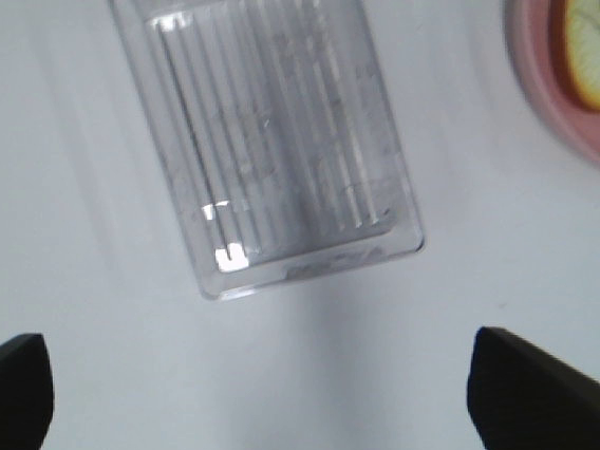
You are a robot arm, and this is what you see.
(1) If the end effector wanted to touch the pink plate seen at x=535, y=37, how should it shift along each of its own axes?
[A] left: 17.1cm / up: 6.9cm / forward: 23.8cm
[B] left: 17.1cm / down: 6.9cm / forward: 23.8cm
[C] right: 17.1cm / up: 6.9cm / forward: 23.8cm
[D] right: 17.1cm / down: 6.9cm / forward: 23.8cm
Solution: [C] right: 17.1cm / up: 6.9cm / forward: 23.8cm
